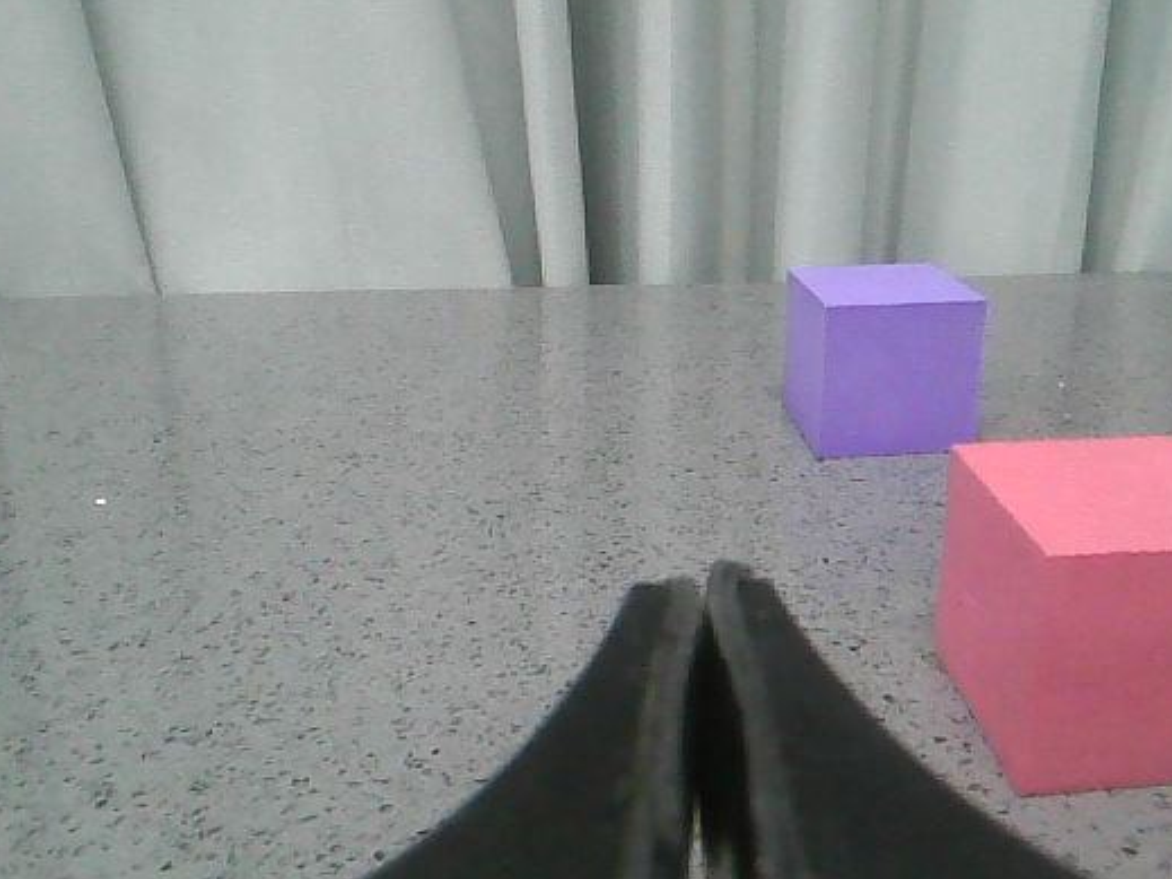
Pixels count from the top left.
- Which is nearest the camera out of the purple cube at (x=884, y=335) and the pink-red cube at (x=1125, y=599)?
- the pink-red cube
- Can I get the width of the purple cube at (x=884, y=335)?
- ~77mm
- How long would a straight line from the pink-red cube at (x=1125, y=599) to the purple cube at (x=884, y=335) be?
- ~185mm
